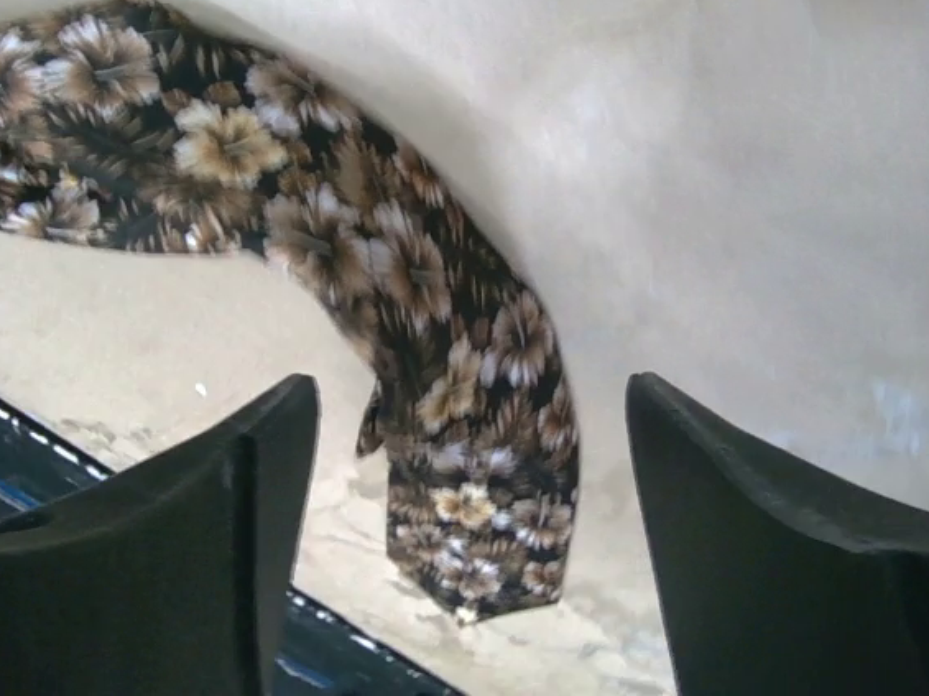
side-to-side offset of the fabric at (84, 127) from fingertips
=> left by 96 millimeters
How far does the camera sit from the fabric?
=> ~175 millimeters
